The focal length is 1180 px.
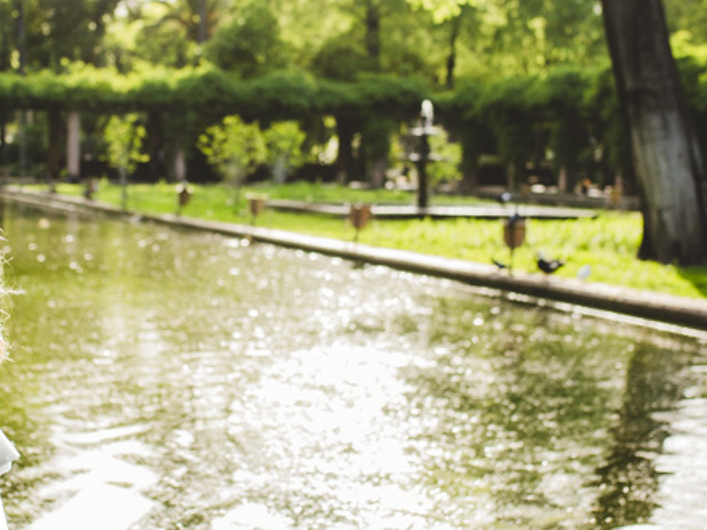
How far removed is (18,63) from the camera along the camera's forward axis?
171 ft

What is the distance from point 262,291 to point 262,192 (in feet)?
74.1

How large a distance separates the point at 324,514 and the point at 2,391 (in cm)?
315

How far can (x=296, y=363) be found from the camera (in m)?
9.09

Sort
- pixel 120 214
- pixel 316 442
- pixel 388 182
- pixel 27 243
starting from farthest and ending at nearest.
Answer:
pixel 388 182 → pixel 120 214 → pixel 27 243 → pixel 316 442

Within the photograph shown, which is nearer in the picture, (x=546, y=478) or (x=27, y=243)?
(x=546, y=478)

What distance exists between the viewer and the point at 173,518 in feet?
17.3

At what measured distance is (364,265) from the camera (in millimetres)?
16965

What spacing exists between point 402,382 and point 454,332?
244 centimetres

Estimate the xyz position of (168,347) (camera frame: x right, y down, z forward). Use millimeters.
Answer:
(-1516, 673, 9609)

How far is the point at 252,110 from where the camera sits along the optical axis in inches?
1579

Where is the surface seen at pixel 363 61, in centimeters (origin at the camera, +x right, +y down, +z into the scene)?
(36, -806, 4690)

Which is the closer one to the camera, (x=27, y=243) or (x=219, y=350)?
(x=219, y=350)

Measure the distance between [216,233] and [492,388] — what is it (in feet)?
46.8

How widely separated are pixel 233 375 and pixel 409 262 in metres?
7.78

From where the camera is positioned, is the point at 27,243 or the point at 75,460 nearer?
the point at 75,460

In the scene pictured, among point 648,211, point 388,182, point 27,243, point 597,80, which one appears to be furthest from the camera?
point 388,182

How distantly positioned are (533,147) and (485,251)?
72.3ft

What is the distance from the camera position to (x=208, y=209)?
91.4 ft

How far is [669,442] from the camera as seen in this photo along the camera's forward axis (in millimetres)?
6967

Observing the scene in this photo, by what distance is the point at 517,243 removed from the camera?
15.0 m

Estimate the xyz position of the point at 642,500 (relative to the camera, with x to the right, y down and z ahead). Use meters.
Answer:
(1.36, 1.12, 5.78)

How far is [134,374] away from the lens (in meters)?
8.43
